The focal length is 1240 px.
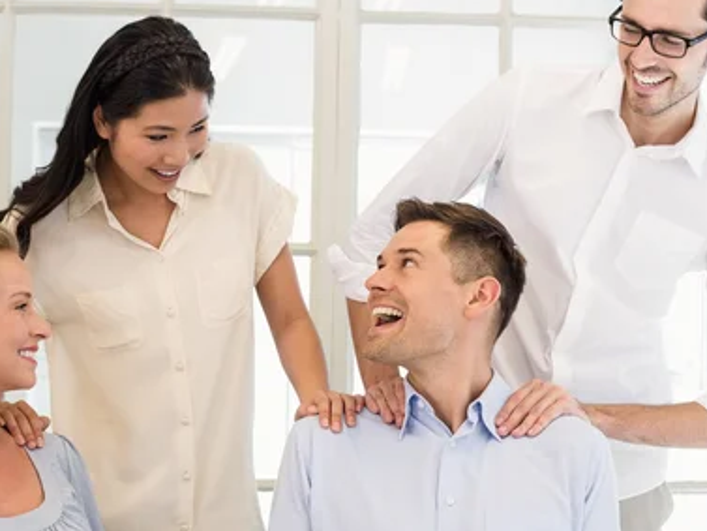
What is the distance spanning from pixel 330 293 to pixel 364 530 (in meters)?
0.78

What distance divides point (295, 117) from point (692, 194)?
0.87 meters

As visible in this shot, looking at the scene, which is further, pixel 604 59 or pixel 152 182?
pixel 604 59

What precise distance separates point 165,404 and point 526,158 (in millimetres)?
808

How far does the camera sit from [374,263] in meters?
2.32

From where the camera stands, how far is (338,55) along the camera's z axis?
107 inches

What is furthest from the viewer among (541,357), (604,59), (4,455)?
(604,59)

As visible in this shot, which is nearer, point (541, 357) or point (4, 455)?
point (4, 455)

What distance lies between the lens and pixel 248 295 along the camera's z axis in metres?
2.31

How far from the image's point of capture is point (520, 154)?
92.0 inches

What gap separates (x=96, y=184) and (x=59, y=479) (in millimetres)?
561

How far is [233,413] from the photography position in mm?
2285

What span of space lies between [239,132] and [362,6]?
1.27ft

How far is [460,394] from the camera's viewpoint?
207 centimetres

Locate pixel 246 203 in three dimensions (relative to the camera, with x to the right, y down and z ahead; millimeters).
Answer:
(-202, -117, 2340)

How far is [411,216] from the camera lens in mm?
2139

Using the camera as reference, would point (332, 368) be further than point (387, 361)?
Yes

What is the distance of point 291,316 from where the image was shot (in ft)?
7.73

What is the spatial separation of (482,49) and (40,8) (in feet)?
3.18

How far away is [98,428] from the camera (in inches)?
88.5

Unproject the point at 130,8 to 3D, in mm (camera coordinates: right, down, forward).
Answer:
(-480, -552, 2667)

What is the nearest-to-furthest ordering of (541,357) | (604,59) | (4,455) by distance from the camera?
(4,455) → (541,357) → (604,59)

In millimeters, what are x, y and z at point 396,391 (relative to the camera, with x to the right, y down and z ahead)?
(72, 210, 2066)
